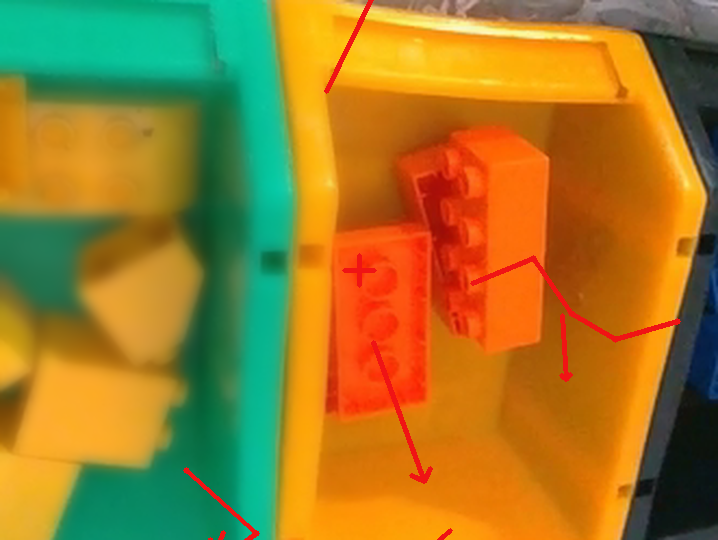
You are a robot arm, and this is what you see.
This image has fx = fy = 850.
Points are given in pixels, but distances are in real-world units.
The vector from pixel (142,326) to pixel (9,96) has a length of 7.1 centimetres.
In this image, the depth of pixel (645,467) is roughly 27.7 centimetres.
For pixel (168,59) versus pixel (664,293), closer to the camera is pixel (168,59).
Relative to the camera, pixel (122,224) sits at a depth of 27.0 centimetres.
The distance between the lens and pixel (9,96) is 22.2 centimetres.
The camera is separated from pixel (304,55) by 22.1 centimetres.
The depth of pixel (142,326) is 25.0 centimetres.
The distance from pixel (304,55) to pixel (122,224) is 8.7 centimetres.
